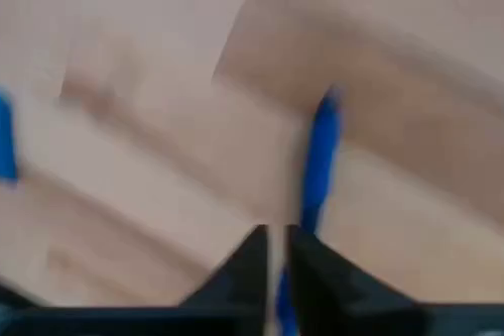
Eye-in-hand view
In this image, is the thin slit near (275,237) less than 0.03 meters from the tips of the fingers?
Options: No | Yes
No
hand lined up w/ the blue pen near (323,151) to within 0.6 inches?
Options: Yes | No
No
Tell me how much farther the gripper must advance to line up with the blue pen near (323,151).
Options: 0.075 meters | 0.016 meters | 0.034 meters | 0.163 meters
0.034 meters
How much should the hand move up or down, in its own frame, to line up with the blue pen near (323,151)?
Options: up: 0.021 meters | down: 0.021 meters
up: 0.021 meters
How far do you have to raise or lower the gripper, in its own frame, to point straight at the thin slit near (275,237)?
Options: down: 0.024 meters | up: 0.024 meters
down: 0.024 meters
